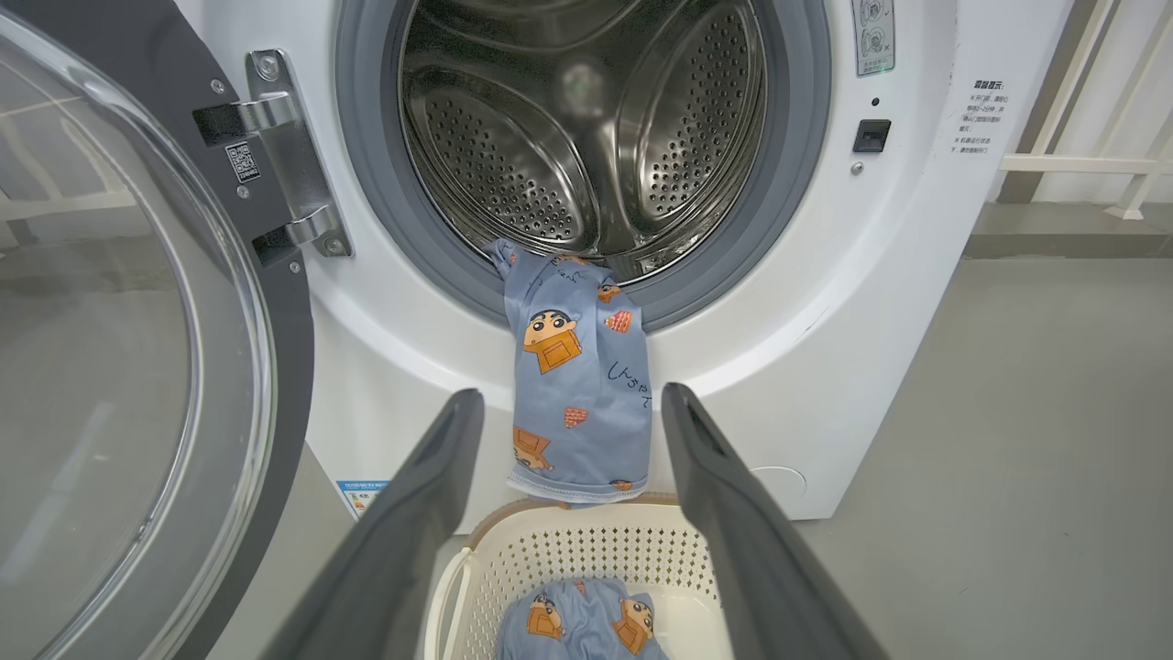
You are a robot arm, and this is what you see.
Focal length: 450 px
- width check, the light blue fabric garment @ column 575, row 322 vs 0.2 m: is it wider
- nope
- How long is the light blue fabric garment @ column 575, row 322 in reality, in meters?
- about 0.223 m
